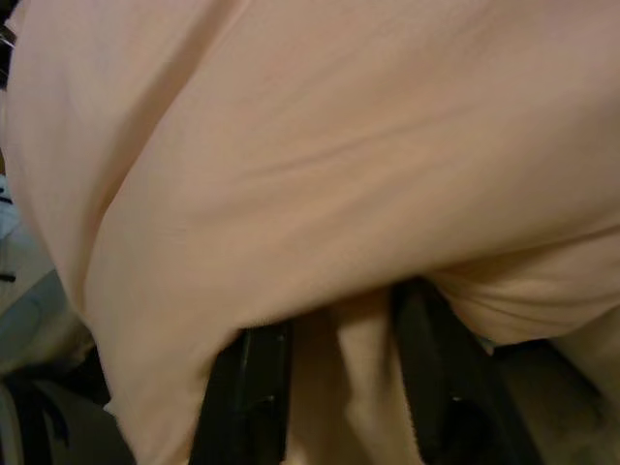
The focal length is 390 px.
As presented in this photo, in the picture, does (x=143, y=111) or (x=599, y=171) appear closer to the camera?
(x=599, y=171)

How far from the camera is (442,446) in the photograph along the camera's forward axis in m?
0.067

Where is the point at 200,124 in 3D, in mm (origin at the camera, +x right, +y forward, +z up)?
(-24, 87, 22)

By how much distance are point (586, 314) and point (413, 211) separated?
6.4 cm

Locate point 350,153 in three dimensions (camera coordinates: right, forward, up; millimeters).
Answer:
(8, 75, 14)

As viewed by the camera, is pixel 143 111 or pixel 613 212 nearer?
pixel 613 212

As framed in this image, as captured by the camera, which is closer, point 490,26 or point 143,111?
point 490,26

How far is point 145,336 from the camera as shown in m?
0.093

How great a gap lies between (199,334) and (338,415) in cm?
3.8

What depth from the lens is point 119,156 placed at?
0.107 metres

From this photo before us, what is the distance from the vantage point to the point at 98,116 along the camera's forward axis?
109 millimetres

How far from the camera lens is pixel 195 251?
0.082m

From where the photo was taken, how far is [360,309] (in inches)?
3.33

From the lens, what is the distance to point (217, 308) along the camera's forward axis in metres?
0.077

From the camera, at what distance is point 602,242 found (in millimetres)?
83

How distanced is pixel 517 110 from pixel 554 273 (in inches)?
1.69

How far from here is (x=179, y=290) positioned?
83 millimetres

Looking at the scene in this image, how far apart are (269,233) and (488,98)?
46 mm

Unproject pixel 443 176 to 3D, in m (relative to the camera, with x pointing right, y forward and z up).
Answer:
(0.023, 0.068, 0.008)

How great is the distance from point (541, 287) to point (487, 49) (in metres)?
0.054

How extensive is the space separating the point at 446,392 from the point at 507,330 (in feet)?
0.160
